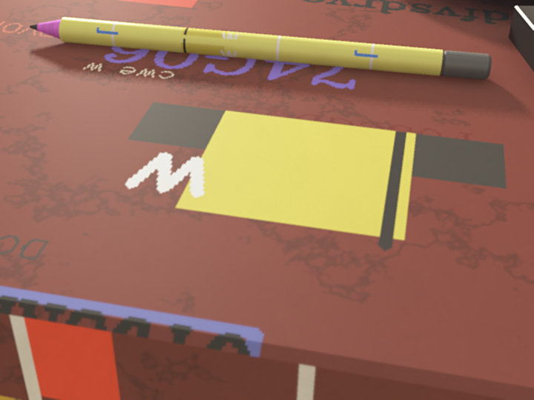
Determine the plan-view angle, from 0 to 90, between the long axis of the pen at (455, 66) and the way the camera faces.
81 deg
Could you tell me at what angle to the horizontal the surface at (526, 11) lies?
1 deg
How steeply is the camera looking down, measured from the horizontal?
36 deg
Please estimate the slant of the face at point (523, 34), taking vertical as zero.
0 deg
